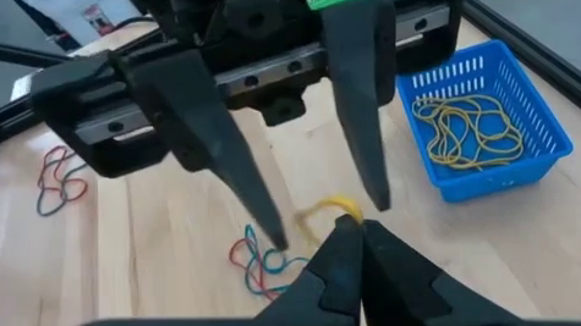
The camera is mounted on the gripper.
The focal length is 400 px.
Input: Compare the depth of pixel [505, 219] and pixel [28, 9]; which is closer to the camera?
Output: In the comparison between pixel [505, 219] and pixel [28, 9], the closer to the camera is pixel [505, 219].
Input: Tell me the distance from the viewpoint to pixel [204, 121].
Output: The camera's distance to pixel [204, 121] comes out to 5.8 inches.
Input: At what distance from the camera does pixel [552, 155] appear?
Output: The distance between the lens and pixel [552, 155] is 11.5 inches.
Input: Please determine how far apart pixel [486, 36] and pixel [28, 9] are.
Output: The segment joining pixel [486, 36] and pixel [28, 9] has a length of 97.4 inches.
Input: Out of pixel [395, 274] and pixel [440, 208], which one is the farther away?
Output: Of pixel [395, 274] and pixel [440, 208], the more remote from the camera is pixel [440, 208].
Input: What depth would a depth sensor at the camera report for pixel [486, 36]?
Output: Seen from the camera, pixel [486, 36] lies at a depth of 18.4 inches.
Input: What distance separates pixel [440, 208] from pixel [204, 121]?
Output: From pixel [440, 208] to pixel [204, 121] it is 11.1 inches.
